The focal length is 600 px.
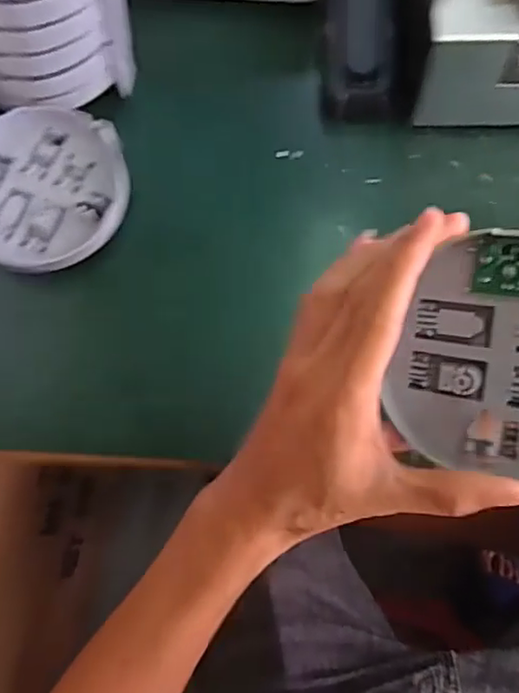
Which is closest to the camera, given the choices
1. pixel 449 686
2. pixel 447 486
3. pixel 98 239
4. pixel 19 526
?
pixel 447 486

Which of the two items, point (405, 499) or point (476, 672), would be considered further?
point (476, 672)

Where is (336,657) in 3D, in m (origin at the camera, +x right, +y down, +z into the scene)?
(0.063, 0.254, 0.476)

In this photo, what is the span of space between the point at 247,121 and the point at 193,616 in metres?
0.397

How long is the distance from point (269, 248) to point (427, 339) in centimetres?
29.6

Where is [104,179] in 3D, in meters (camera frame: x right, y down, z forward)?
(-0.096, -0.103, 0.383)

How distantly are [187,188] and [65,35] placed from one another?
0.180 metres

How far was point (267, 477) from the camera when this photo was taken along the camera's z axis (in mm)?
283

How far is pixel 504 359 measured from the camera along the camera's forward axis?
257mm

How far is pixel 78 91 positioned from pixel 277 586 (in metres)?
0.404

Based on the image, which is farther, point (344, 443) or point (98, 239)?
point (98, 239)

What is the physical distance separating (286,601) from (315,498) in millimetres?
268

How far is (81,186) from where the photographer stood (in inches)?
15.25

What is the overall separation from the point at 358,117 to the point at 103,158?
0.168 m

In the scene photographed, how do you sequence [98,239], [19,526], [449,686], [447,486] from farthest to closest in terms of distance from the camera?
[19,526], [449,686], [98,239], [447,486]

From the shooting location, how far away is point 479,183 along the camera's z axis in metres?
0.395

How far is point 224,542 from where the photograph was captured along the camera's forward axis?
0.956 ft

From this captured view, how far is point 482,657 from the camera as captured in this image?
0.486m

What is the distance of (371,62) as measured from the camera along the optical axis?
400 mm

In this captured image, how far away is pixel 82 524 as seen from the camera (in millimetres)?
917

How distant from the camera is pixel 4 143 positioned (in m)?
0.400

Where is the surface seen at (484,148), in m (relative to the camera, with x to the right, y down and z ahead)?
(0.150, -0.131, 0.403)

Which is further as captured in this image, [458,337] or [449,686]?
[449,686]
